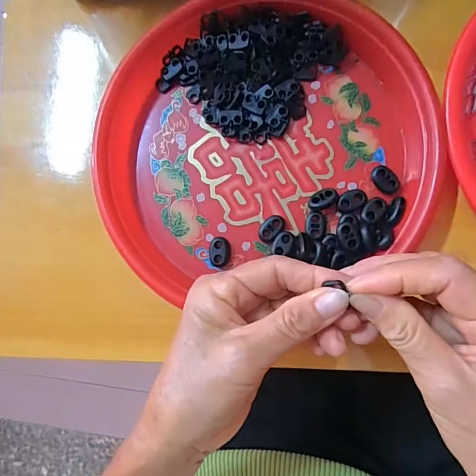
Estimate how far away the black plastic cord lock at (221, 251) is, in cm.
28.4
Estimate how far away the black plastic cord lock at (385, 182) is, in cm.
27.4
